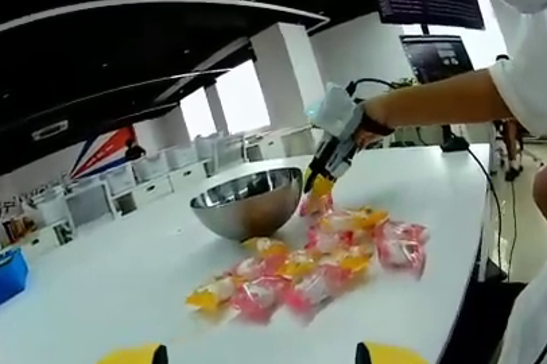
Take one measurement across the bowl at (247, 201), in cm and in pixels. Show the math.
Physical size ~ 15.9 cm
Edges: (200, 219), (301, 194)
Size in the image = sqrt((301 - 200)**2 + (219 - 194)**2) = 104 px
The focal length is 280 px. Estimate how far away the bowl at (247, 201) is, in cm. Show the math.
Depth = focal length * physical size / size in the image = 280 * 15.9 / 104 = 42.8 cm
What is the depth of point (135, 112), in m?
5.677
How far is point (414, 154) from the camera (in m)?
0.751
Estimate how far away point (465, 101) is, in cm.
33.5
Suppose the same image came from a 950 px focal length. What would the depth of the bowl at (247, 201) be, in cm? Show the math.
Depth = focal length * physical size / size in the image = 950 * 15.9 / 104 = 145.2 cm
